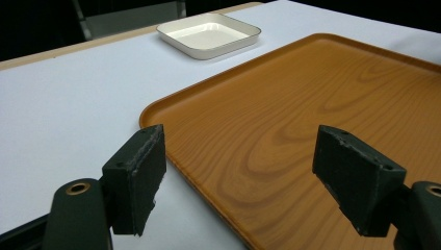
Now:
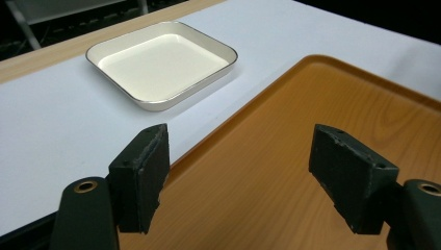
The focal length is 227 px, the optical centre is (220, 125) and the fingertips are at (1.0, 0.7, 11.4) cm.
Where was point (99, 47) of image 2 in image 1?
[164, 26]
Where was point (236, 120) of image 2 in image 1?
[256, 63]
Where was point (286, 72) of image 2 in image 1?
[296, 40]
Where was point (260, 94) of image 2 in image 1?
[275, 50]
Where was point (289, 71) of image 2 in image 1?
[299, 40]
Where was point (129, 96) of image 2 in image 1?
[186, 48]
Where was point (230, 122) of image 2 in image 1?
[252, 62]
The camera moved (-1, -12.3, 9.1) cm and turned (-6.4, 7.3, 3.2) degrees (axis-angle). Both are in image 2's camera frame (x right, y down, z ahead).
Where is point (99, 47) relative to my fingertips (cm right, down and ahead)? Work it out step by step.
Match in image 1: (164, 26)
Lens distortion: small
Without the rotation = (164, 26) rotated by (6.4, -7.3, -3.2) degrees = (121, -7)
Shift in y = -7 - 47 = -54 px
Pixels from centre = -7 - 125 = -132 px
Depth = (focal length * move down - pixels from centre * move ahead) / shift = (227 * (-12.3) - (-132) * 9.1) / (-54) = (-2792.1 - (-1201.2)) / (-54) = -1590.9 / (-54) = 29.5 cm
Right of the camera ~ -16.0 cm
Down from the camera ~ -10.2 cm
Offset = (right, down, depth) - fingertips = (-16.0, -10.2, 29.5) - (1.0, 0.7, 11.4) = (-17.0, -10.9, 18.1) cm
Between the fingers? no
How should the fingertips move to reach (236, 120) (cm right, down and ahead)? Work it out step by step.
Match in image 1: (256, 63)
Lens distortion: small
Without the rotation = (256, 63) rotated by (6.4, -7.3, -3.2) degrees = (223, 34)
Shift in y = 34 - 120 = -86 px
Pixels from centre = 34 - 125 = -91 px
Depth = (focal length * move down - pixels from centre * move ahead) / shift = (227 * (-12.3) - (-91) * 9.1) / (-86) = (-2792.1 - (-828.1)) / (-86) = -1964 / (-86) = 22.8 cm
Right of the camera = (x - centre x) * depth / focal length = (236 - 220) * 22.8 / 227 = 1.6 cm
Down from the camera = (y - centre y) * depth / focal length = (120 - 125) * 22.8 / 227 = -0.5 cm
Offset = (right, down, depth) - fingertips = (1.6, -0.5, 22.8) - (1.0, 0.7, 11.4) = (0.6, -1.2, 11.4) cm
Between the fingers? no
